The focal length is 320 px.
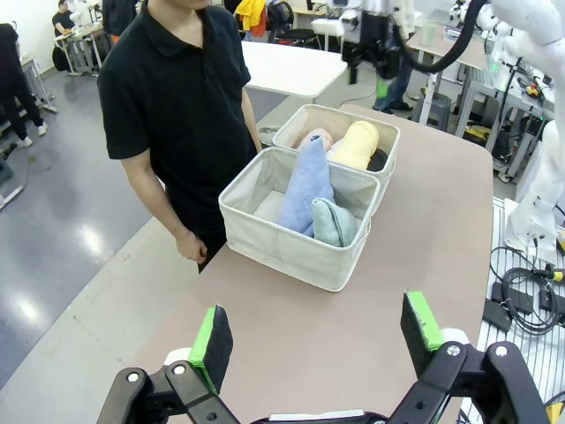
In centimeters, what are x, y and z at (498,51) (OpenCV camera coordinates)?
(192.2, -145.5, 209.6)

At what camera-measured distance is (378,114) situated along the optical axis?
1106mm

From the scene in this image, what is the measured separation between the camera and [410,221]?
29.71 inches

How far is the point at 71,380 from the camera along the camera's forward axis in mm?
1218

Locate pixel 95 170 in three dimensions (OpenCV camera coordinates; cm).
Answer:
(-154.5, -37.6, 234.3)

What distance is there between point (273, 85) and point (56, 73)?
5164 mm

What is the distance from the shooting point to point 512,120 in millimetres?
2260

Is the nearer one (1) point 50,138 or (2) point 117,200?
(2) point 117,200

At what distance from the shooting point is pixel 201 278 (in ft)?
2.148

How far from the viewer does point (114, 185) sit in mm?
2214

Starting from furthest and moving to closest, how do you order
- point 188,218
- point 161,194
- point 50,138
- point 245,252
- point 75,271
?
point 50,138 → point 75,271 → point 188,218 → point 161,194 → point 245,252

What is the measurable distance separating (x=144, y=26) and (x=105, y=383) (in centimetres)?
149.6

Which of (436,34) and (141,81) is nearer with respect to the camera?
(141,81)

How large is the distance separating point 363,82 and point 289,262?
3.246 m

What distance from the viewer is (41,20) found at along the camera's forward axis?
3.243 meters

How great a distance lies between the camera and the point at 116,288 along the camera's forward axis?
5.266 feet

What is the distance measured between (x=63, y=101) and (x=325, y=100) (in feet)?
11.081

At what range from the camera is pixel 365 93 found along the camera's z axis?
123.13 inches

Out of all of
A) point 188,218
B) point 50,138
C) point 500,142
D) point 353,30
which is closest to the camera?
point 353,30

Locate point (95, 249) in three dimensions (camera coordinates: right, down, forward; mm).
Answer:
(-1188, 214, 1810)

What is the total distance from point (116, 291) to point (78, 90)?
11.331ft

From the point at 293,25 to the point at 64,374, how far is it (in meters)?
4.236

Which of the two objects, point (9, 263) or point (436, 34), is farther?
point (436, 34)
